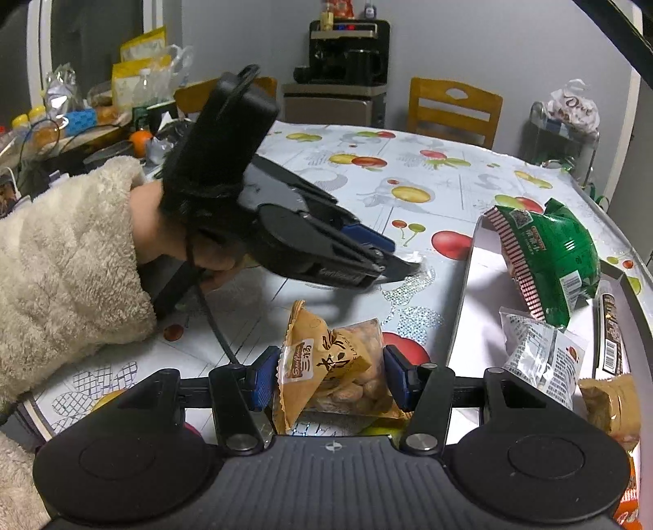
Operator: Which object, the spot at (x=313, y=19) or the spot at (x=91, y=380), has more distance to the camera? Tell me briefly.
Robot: I think the spot at (x=313, y=19).
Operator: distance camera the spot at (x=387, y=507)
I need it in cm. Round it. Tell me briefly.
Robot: It's about 4 cm away.
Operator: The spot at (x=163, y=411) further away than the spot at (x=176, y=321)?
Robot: No.
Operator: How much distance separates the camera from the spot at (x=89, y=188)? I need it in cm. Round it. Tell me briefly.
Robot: Close to 14 cm.
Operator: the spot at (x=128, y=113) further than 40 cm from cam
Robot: Yes.
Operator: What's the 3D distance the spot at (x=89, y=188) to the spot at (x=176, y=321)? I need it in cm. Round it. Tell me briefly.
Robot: I get 12 cm.
